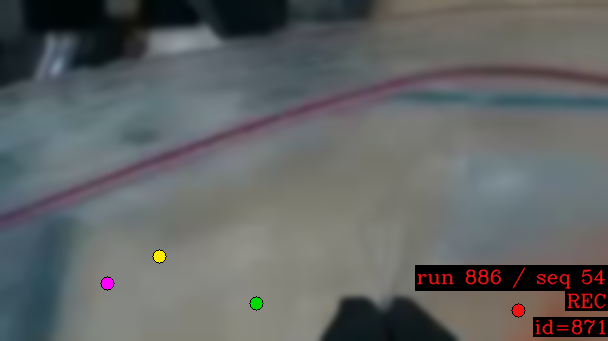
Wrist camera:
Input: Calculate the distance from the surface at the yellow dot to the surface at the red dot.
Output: Somewhere around 23.8 cm.
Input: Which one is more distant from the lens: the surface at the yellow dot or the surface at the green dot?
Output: Farther: the surface at the yellow dot
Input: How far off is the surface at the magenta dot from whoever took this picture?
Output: Around 45.0 cm.
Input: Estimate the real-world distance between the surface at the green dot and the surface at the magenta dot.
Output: About 15.1 cm.
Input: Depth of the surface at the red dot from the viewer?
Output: Close to 23.8 cm.
